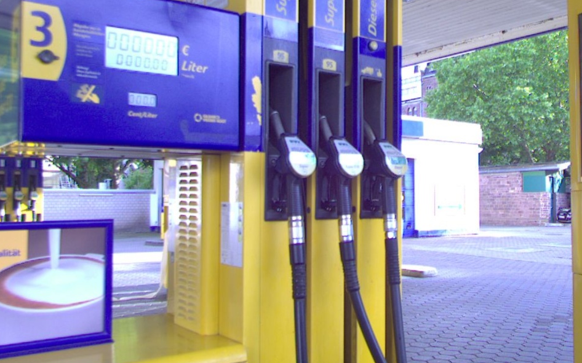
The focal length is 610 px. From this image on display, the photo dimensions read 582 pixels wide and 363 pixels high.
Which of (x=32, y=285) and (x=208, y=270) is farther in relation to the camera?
(x=208, y=270)

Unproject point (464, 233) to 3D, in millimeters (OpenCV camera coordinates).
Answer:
(7055, 2059, 24261)

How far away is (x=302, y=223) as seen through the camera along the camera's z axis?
20.1m

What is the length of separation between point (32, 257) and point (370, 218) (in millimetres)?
5414

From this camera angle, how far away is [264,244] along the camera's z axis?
19.8 metres

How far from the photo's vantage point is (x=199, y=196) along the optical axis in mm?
8704

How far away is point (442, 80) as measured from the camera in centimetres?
4371

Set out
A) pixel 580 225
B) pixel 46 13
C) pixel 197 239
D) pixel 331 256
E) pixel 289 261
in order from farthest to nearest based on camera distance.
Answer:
pixel 289 261 → pixel 331 256 → pixel 197 239 → pixel 580 225 → pixel 46 13

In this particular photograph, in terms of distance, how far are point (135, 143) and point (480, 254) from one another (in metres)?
15.6

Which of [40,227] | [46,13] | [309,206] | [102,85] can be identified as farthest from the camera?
[309,206]

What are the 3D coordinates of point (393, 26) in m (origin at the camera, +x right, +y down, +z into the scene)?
(0.29, -0.43, 1.73)

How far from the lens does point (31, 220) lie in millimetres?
8333

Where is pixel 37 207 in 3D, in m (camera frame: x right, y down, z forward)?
(-3.03, 0.30, 7.78)

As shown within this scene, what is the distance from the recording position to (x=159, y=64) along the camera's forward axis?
63.9 inches

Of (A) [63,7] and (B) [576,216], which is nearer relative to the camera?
(A) [63,7]

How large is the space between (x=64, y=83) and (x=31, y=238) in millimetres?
7530

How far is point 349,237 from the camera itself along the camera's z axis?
1047 cm

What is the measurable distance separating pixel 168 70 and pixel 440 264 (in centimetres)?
1276

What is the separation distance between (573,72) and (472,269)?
9.11m

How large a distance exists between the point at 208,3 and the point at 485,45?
39.3 feet

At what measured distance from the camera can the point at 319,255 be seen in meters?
10.7

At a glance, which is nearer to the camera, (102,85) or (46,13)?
(102,85)

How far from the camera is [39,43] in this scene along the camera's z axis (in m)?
1.40
